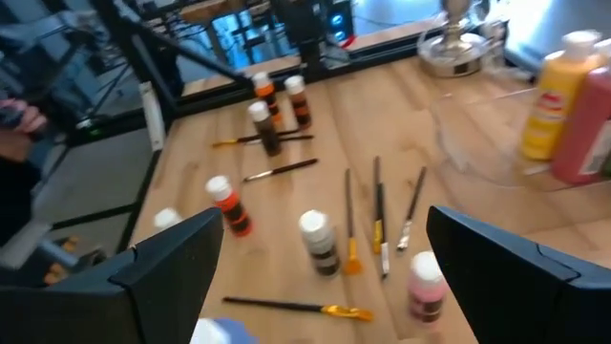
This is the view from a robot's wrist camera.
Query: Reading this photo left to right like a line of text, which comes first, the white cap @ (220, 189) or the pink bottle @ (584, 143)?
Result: the white cap
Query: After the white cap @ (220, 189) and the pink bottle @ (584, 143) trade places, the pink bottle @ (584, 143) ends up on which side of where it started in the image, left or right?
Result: left
